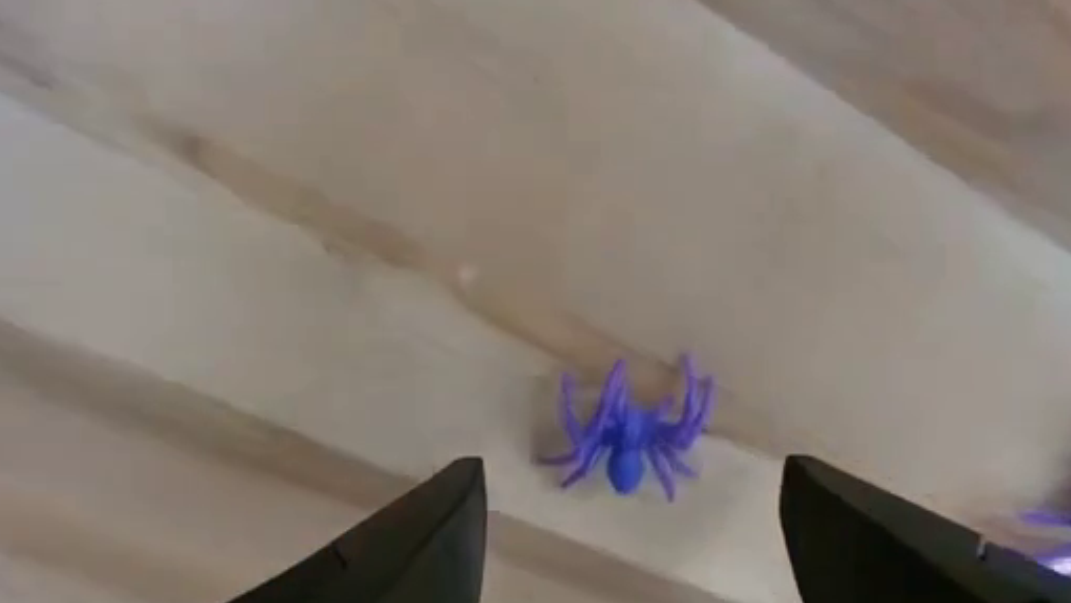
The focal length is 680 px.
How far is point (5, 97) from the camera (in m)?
0.09
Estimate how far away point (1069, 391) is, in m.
0.11
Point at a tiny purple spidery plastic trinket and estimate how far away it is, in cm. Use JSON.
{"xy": [631, 431], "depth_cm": 11.3}
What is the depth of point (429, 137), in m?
0.09
